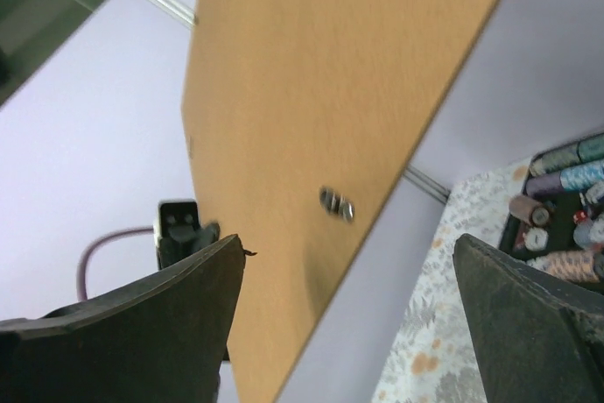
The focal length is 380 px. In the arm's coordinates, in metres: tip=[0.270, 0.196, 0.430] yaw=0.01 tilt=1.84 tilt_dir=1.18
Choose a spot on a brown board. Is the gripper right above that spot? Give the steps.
Brown board: pixel (326, 60)
Spot straight below the gripper: (348, 243)
Offset right in the picture ≈ 0.049 m (measured parallel to the ground, though from here the point appears left of the landing spot)
Offset up in the picture ≈ 0.035 m
Picture right, in the arm's axes = (cos(yaw), sin(yaw)) = (cos(0.01), sin(0.01)) = (1.000, 0.010)
Picture up, in the arm's axes = (-sin(yaw), cos(yaw)) = (-0.010, 1.000)
Move = offset right · picture right + offset up · picture up = 0.049 · (1.000, 0.010) + 0.035 · (-0.010, 1.000) = (0.049, 0.035) m
Target = tip + move = (0.270, 0.196) + (0.049, 0.035) = (0.319, 0.231) m
Distance to move = √(0.049² + 0.035²) = 0.060 m
Lined up (within 0.02 m)? 0.060 ≥ 0.02, so no
